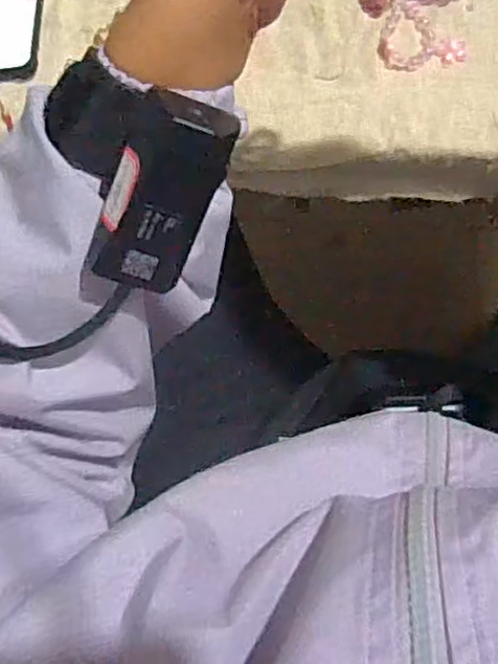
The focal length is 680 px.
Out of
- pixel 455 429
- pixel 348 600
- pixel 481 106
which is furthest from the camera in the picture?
pixel 481 106

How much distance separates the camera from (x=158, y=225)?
0.766 feet

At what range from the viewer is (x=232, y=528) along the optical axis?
26.7 cm

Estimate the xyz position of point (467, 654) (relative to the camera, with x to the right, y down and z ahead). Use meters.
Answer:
(0.056, 0.079, 0.186)

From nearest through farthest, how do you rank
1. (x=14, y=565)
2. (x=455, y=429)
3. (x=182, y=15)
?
(x=182, y=15)
(x=14, y=565)
(x=455, y=429)

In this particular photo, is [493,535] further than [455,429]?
No

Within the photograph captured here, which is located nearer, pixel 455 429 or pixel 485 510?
pixel 485 510

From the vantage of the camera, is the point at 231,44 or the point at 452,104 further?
the point at 452,104

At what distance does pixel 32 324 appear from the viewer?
0.273 metres

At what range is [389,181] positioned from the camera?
0.526 metres

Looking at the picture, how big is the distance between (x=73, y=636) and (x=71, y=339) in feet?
0.333

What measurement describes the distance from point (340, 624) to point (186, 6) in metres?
0.203

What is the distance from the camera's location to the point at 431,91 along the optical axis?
484 millimetres

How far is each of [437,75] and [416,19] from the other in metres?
0.054

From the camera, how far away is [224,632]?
22.0cm

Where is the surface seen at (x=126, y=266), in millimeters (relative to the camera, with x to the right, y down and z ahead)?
(-42, -24, 246)

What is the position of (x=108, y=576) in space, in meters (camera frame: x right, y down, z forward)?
(-0.041, 0.070, 0.230)

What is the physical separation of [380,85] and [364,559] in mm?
376

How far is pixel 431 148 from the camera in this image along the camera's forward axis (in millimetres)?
478

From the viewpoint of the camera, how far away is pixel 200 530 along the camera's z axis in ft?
0.829

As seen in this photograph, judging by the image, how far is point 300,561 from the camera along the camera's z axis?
24.6 cm

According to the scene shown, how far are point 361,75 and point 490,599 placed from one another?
1.308 ft

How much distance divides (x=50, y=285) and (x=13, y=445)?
0.059m
